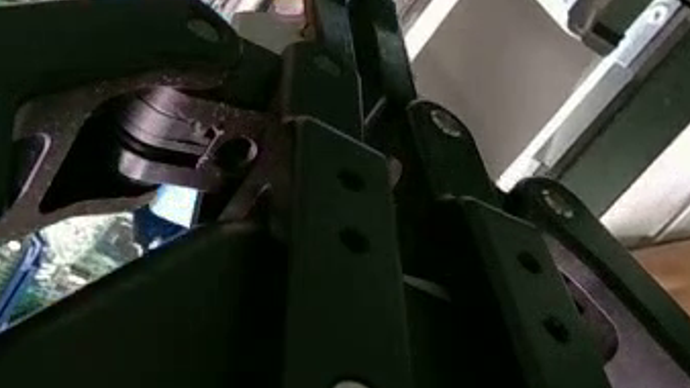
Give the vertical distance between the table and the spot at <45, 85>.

250 millimeters.

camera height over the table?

329 millimeters.

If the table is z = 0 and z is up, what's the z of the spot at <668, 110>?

171 millimeters.

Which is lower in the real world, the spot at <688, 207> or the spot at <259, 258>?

The spot at <688, 207>.

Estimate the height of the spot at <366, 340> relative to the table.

277 millimeters.

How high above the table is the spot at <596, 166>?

170 millimeters.

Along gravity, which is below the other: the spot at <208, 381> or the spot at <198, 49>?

The spot at <198, 49>.

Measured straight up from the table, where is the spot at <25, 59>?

247 millimeters.

